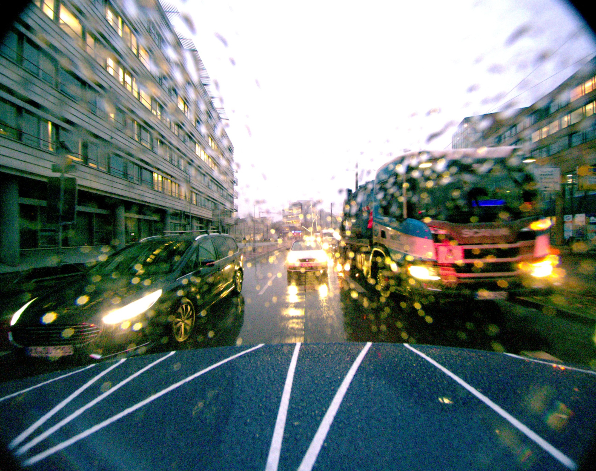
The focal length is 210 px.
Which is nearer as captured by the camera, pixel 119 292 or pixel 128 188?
pixel 119 292

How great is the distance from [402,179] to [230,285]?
14.7 feet

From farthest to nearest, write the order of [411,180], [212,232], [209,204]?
[212,232] > [209,204] > [411,180]

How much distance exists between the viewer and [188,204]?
24.1 metres

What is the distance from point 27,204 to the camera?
1005cm

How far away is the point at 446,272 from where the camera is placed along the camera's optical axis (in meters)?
3.36

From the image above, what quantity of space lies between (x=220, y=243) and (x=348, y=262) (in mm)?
5142

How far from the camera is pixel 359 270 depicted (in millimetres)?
6828

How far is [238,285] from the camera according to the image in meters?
6.00

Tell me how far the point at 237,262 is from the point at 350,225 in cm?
511

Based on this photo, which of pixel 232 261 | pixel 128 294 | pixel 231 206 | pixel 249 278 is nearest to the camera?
pixel 128 294

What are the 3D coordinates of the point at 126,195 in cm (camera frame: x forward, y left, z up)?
(1483, 1221, 302)

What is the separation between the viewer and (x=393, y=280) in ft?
13.5

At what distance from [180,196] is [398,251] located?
2405cm

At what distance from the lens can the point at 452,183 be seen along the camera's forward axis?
509cm

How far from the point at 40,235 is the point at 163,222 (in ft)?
33.5

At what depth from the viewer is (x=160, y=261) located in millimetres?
4713

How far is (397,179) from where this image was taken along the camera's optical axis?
4010 mm

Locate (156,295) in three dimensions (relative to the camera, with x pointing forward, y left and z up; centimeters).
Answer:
(289, 196, -79)

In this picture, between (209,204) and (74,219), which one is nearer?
(74,219)

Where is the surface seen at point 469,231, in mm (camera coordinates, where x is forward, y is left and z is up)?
(3359, -2735, 111)

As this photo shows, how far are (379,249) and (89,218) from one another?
1762 cm
